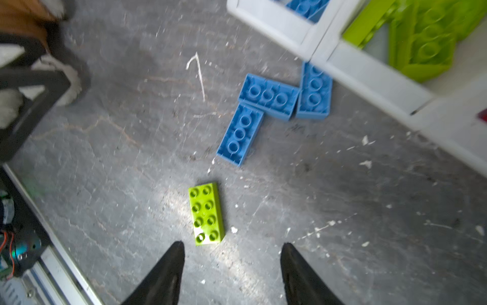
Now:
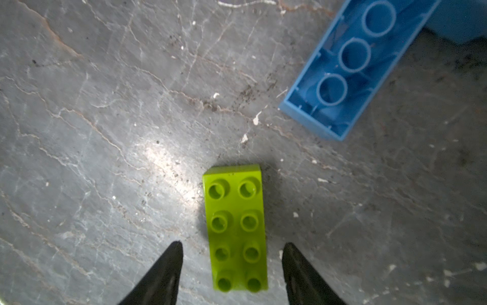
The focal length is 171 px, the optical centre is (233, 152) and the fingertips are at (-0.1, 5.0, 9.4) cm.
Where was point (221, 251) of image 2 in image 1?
[196, 222]
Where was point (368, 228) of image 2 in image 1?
[272, 209]
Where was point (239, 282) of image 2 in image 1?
[206, 237]
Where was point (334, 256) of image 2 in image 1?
[259, 226]
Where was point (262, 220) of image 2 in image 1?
[214, 205]
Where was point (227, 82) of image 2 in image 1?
[199, 147]
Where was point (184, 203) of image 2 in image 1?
[183, 206]
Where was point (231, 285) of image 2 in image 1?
[202, 239]
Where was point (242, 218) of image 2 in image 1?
[204, 204]
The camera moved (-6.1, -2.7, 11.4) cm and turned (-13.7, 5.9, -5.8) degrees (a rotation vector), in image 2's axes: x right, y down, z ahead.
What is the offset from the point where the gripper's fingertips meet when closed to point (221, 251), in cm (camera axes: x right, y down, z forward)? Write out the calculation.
Match in image 1: (196, 222)
Lens distortion: small
With the camera's turn undone = (196, 222) rotated by (13.7, -5.9, 5.8) degrees = (175, 174)
Parallax in y = 174 - 251 = -77 px
Pixels from centre = 174 - 152 = 22 px
Depth = (focal length × move down - pixels from centre × move ahead) / parallax = (171 × (-2.7) - 22 × 11.4) / (-77) = (-461.7 - 250.8) / (-77) = -712.5 / (-77) = 9.3 cm
Right of the camera ≈ -0.6 cm
Down from the camera ≈ 5.0 cm
Offset = (right, down, depth) - fingertips = (-0.6, 5.0, 9.3) - (-0.1, 5.0, 9.4) = (-0.5, 0.0, -0.1) cm
Is that point where the fingertips would close? yes
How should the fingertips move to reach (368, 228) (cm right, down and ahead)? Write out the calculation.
Match in image 1: (272, 209)
Lens distortion: small
With the camera's turn undone = (272, 209) rotated by (13.7, -5.9, 5.8) degrees = (249, 168)
Parallax in x = 249 - 368 = -119 px
Pixels from centre = 249 - 233 = 16 px
Depth = (focal length × move right - pixels from centre × move ahead) / parallax = (171 × (-6.1) - 16 × 11.4) / (-119) = (-1043.1 - 182.4) / (-119) = -1225.5 / (-119) = 10.3 cm
Right of the camera ≈ 8.2 cm
Down from the camera ≈ 4.3 cm
Offset = (right, down, depth) - fingertips = (8.2, 4.3, 10.3) - (-0.1, 5.0, 9.4) = (8.3, -0.7, 0.9) cm
Is that point where the fingertips would close? no
